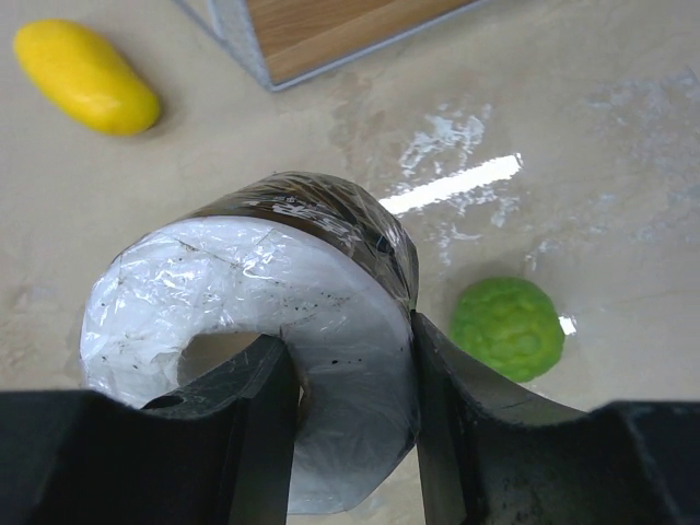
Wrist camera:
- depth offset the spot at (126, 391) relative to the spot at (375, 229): -2.8cm.
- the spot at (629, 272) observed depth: 31.3cm.
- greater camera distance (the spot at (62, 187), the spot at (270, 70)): The spot at (62, 187).
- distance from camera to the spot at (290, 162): 34.8cm.
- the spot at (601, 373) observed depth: 32.0cm.
